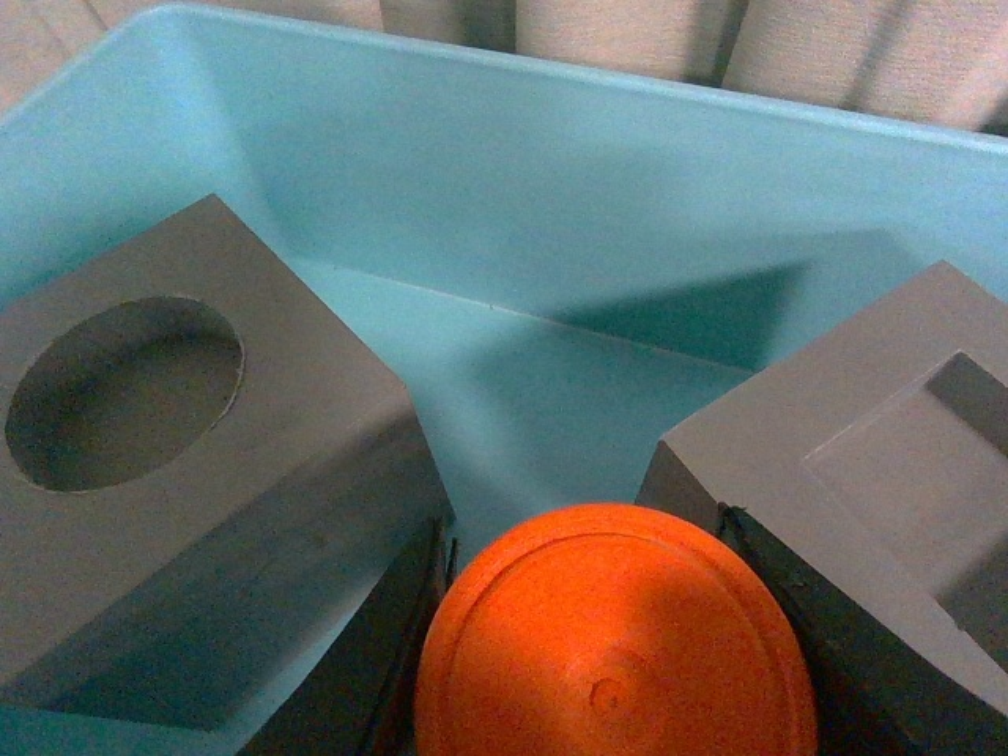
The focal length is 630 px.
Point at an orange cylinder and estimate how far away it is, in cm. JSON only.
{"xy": [618, 638], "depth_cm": 7.8}
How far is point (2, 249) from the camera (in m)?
0.18
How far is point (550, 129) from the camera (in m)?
0.19
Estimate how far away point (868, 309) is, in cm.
15.1
